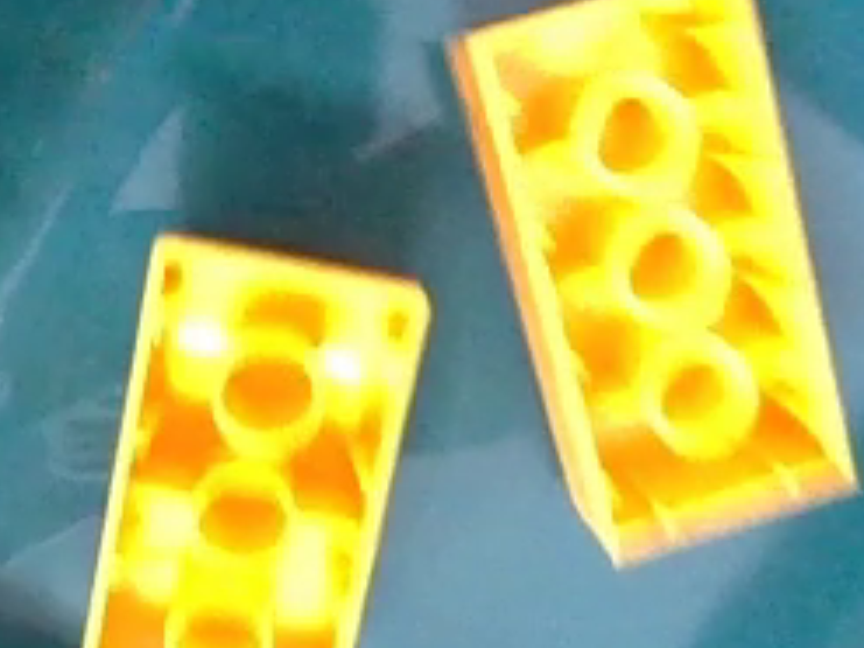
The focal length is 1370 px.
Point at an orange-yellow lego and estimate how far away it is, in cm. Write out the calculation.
Location: (620, 106)
Opposite edges: (518, 302), (798, 226)
Size in pixels = sqrt((798 - 518)^2 + (302 - 226)^2) = 290 px
Physical size: about 3.4 cm
Depth = focal length * physical size / size in pixels = 1370 * 3.4 / 290 = 16.1 cm
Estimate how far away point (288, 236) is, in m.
0.178
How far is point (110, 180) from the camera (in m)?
0.174
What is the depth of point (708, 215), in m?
0.162
